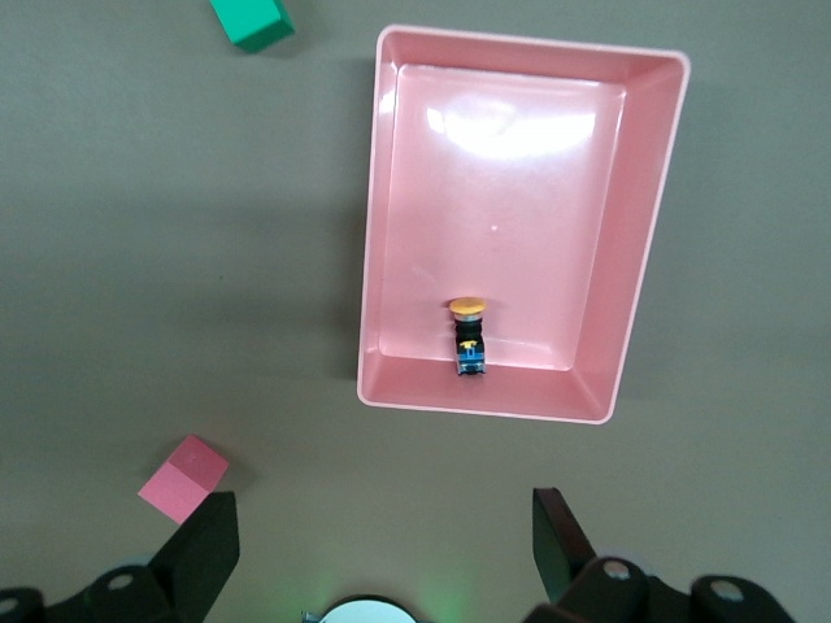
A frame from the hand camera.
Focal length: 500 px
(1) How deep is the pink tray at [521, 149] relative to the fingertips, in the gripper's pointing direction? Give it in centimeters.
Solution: approximately 35.3 cm
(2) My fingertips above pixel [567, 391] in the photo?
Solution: no
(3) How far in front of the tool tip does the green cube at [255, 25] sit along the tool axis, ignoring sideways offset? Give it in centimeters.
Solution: approximately 29.3 cm
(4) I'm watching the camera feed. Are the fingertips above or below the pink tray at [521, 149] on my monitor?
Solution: below
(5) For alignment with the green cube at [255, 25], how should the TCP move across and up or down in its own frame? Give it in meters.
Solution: left: 0.125 m; up: 0.272 m
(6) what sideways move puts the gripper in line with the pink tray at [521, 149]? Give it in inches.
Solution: right: 4.6 in
